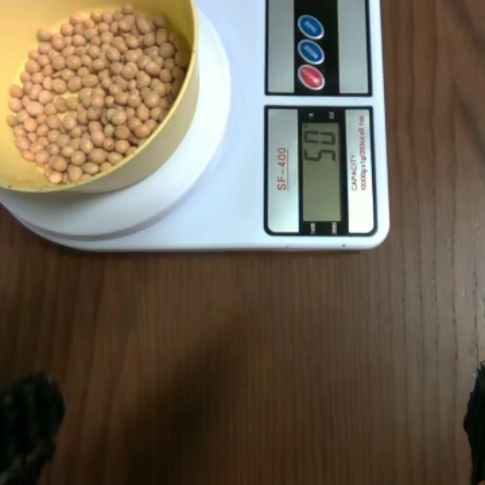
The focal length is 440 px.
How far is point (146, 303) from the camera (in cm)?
22.9
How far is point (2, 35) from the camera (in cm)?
20.3
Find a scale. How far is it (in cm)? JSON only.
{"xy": [268, 182], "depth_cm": 21.6}
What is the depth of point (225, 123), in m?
0.213
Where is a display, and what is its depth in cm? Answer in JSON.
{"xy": [322, 193], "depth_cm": 21.4}
